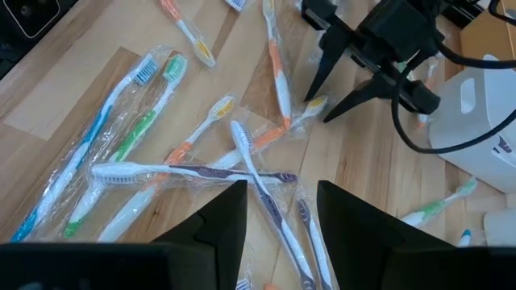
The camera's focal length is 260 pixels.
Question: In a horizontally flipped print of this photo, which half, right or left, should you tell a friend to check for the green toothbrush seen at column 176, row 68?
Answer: right

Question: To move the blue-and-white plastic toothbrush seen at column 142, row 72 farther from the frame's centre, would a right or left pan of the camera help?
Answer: right

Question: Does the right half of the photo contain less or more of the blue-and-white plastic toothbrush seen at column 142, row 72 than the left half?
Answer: less

